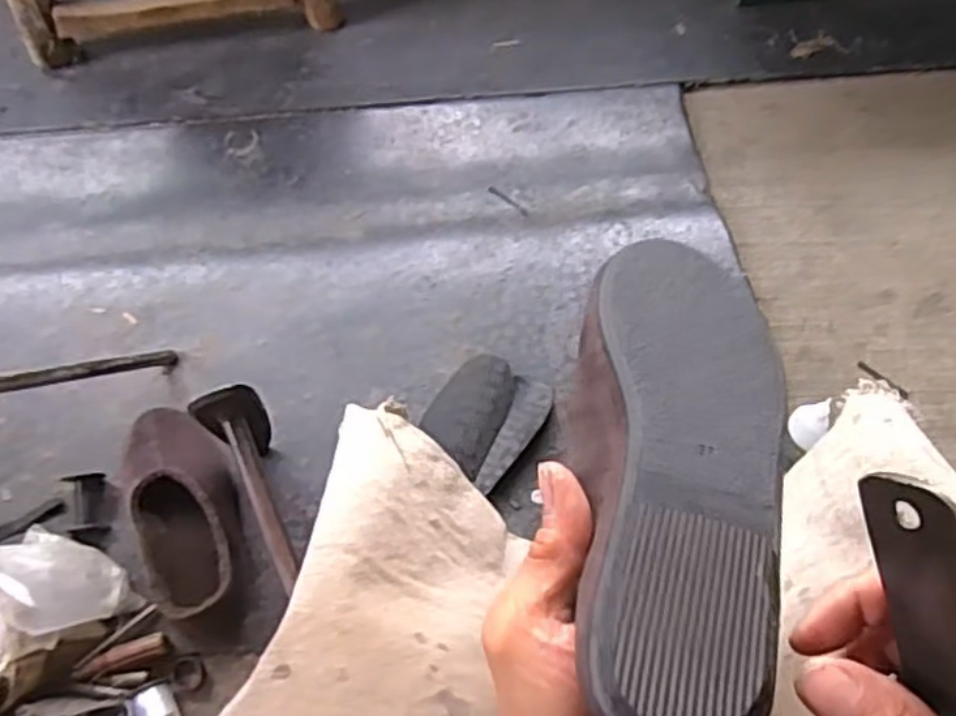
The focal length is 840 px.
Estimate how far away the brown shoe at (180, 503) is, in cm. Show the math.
Edges: (160, 407), (205, 619)
True size parallel to the image plane ≈ 20.2 cm
Size in pixels = √((205 − 160)² + (619 − 407)²) = 217 px
Depth = focal length × true size / size in pixels = 840 × 20.2 / 217 = 78.2 cm
